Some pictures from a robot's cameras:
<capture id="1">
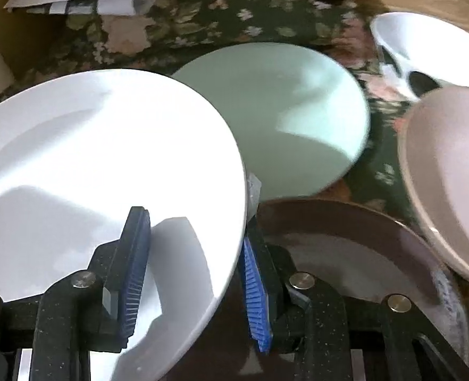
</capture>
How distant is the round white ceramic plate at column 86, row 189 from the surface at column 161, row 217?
1.7 inches

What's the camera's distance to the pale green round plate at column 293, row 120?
10.6 inches

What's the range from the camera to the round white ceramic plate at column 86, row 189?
5.6 inches

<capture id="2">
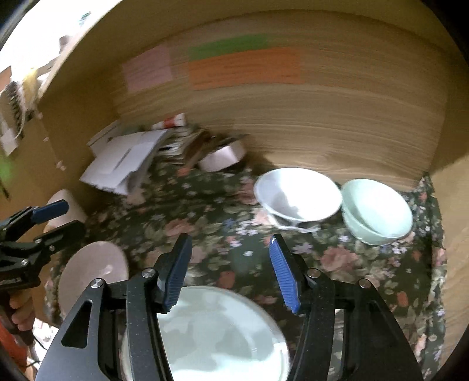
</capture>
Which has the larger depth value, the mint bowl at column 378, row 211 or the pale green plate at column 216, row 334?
The mint bowl

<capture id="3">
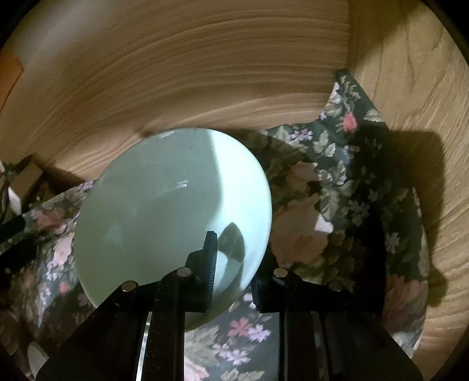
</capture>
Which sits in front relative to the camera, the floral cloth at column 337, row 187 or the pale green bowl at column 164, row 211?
The floral cloth

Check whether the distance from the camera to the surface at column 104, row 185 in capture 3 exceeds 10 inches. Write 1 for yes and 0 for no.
0

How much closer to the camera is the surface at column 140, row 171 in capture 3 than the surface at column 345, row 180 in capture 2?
6.7 inches

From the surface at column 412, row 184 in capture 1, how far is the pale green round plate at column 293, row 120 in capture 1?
5.1 inches

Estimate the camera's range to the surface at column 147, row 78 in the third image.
4.8 inches

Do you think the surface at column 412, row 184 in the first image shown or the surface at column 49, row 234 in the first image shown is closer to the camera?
The surface at column 49, row 234 in the first image shown

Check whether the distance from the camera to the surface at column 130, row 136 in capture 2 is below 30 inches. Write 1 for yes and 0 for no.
1

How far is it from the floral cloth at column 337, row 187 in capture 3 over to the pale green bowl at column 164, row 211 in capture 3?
6.1 inches

